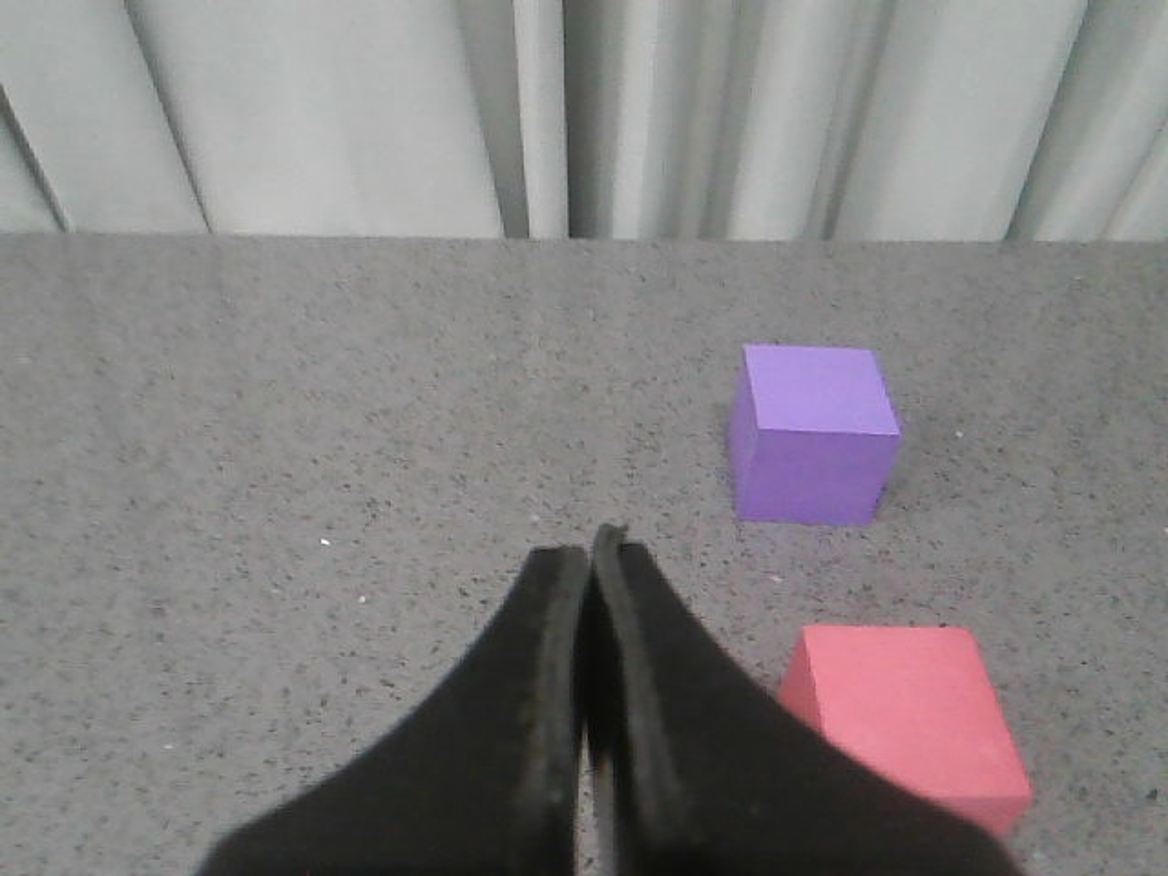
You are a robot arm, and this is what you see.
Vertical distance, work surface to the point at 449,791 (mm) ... 254
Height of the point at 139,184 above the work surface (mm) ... 35
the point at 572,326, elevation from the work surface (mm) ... 0
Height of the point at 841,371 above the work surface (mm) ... 60
